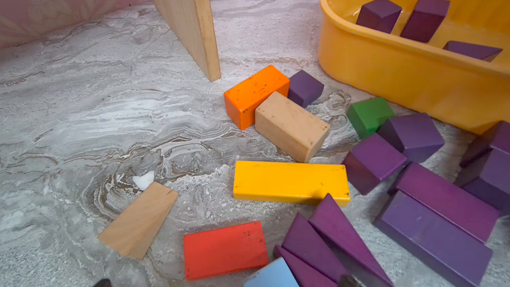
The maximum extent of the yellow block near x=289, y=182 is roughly 0.090 metres.
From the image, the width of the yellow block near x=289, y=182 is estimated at 0.031 metres.
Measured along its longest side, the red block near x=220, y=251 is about 0.059 metres.
